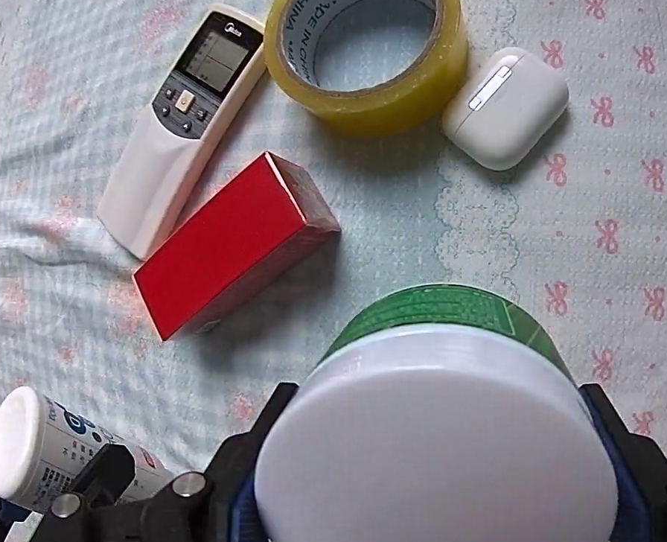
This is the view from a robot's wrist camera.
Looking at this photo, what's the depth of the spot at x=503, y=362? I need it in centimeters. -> 6.9
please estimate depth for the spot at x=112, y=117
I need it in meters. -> 0.288
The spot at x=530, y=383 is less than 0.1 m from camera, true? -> Yes
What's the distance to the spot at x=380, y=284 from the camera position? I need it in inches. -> 8.8
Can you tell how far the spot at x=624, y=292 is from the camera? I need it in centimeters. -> 17.8
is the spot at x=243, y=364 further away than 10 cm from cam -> Yes
